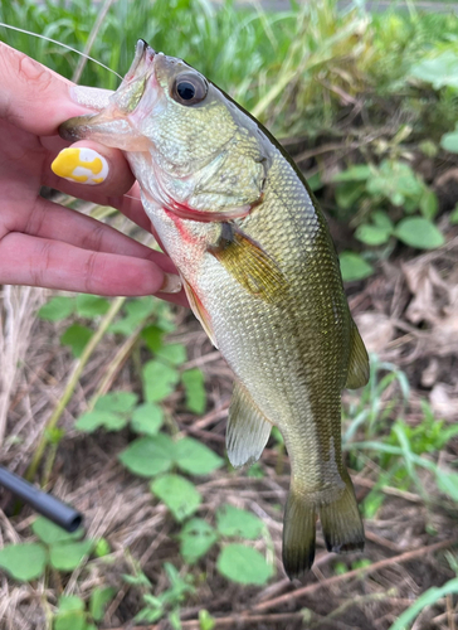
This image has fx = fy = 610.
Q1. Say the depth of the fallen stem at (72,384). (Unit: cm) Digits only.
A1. 39.4

